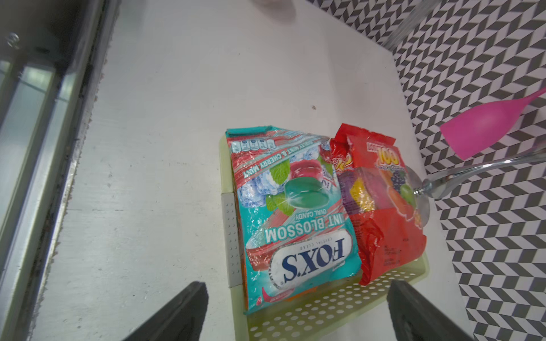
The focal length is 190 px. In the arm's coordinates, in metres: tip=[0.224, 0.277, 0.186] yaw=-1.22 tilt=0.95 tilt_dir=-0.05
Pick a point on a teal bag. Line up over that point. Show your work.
Teal bag: at (295, 212)
Going straight down, the gripper lands at: (239, 274)
Gap right in the image: about 0.047 m
Gap up in the image: about 0.052 m
Image right, in the arm's axes = (cos(yaw), sin(yaw)) = (cos(-1.22), sin(-1.22)) = (0.344, -0.939)
Image up, in the arm's axes = (-sin(yaw), cos(yaw)) = (0.939, 0.344)
Move = gap right * image right + gap up * image up = 0.047 * (0.344, -0.939) + 0.052 * (0.939, 0.344) = (0.065, -0.026) m
New position = tip + move = (0.224, 0.277) + (0.065, -0.026) = (0.289, 0.251) m
Length of the move = sqrt(0.065^2 + (-0.026)^2) = 0.070 m
Already lined up (within 0.02 m)? 0.070 >= 0.02, so no
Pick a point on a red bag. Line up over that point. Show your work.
Red bag: at (389, 236)
Going straight down, the gripper lands at: (239, 274)
Gap right in the image: about 0.170 m
Gap up in the image: about 0.037 m
Image right, in the arm's axes = (cos(yaw), sin(yaw)) = (cos(-1.22), sin(-1.22)) = (0.344, -0.939)
Image up, in the arm's axes = (-sin(yaw), cos(yaw)) = (0.939, 0.344)
Move = gap right * image right + gap up * image up = 0.170 * (0.344, -0.939) + 0.037 * (0.939, 0.344) = (0.093, -0.147) m
New position = tip + move = (0.224, 0.277) + (0.093, -0.147) = (0.317, 0.130) m
Length of the move = sqrt(0.093^2 + (-0.147)^2) = 0.174 m
Already lined up (within 0.02 m)? 0.174 >= 0.02, so no
